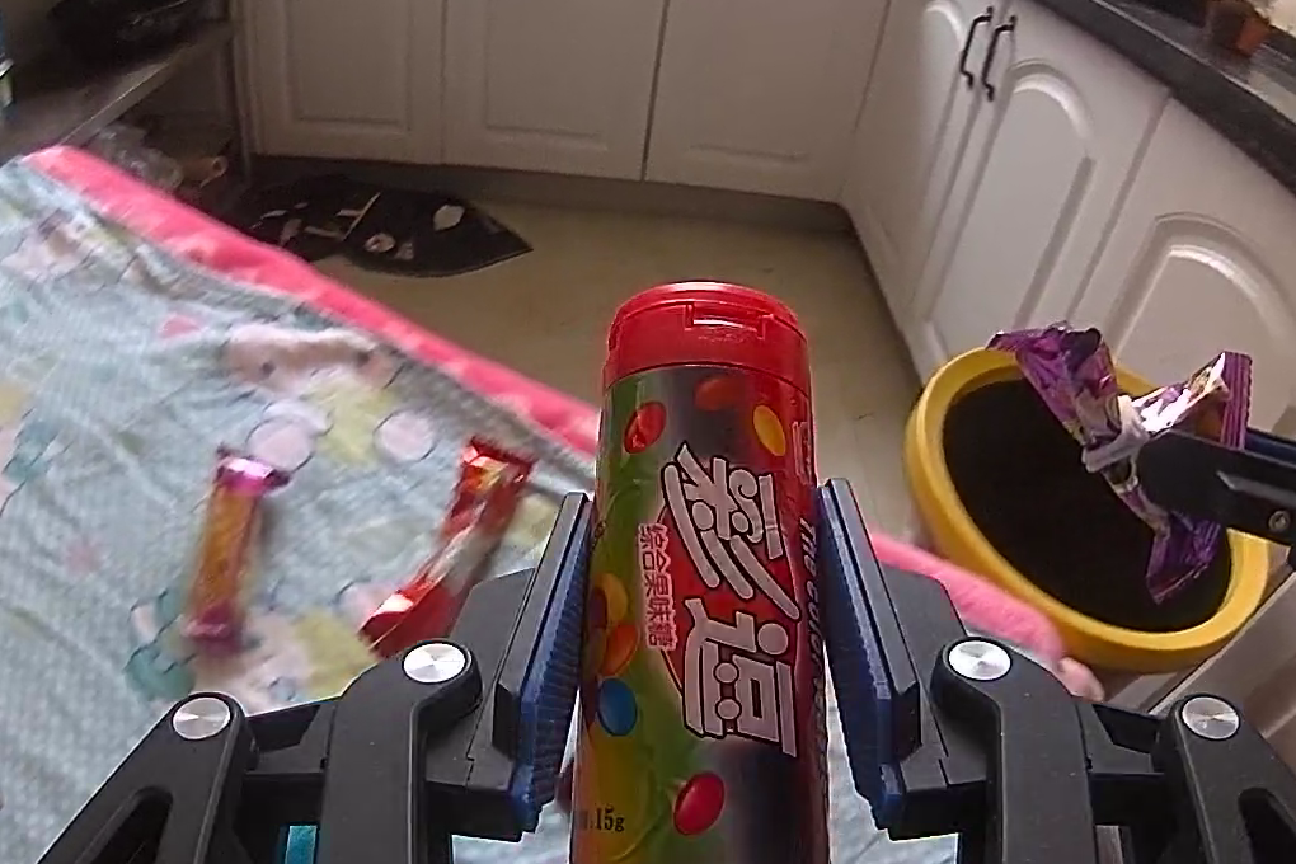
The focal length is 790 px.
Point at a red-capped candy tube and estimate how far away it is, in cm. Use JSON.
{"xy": [704, 602], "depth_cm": 9.5}
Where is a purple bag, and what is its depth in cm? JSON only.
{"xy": [1142, 431], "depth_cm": 16.5}
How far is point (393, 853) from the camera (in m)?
0.05
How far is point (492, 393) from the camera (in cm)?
36.7
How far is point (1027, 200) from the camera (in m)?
0.89
